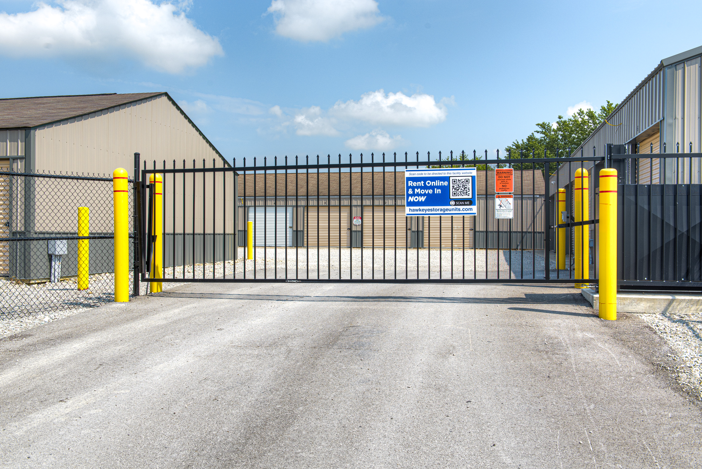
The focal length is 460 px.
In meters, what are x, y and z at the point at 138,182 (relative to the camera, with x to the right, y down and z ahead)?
(-3.47, -0.85, 7.50)

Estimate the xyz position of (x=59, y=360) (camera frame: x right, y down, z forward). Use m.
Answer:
(-2.84, 1.23, 4.48)

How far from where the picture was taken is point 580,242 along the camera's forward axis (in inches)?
408

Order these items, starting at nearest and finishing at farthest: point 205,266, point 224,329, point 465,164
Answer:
point 224,329
point 465,164
point 205,266

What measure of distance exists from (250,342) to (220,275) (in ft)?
24.0

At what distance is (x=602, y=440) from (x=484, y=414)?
739 millimetres

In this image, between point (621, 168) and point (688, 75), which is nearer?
point (621, 168)

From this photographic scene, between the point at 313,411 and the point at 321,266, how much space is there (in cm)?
1211

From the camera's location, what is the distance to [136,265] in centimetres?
758

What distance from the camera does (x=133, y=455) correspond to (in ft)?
9.09

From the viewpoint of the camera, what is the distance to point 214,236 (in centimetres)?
661

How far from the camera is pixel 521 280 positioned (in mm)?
6559

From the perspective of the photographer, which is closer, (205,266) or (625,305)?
(625,305)

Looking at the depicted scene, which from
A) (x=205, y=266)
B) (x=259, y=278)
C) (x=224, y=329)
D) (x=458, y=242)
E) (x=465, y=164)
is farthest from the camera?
(x=458, y=242)

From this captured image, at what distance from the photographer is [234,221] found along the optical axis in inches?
586

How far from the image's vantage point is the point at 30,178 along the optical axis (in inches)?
411

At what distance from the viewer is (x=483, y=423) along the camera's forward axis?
3.13 meters

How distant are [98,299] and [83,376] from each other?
4261mm

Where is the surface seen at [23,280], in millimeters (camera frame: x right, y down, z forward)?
(-7268, 1012, 10180)

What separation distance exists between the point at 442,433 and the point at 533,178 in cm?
517

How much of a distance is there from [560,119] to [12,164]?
5348cm

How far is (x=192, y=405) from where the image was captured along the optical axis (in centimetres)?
343

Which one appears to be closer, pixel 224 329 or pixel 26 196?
pixel 224 329
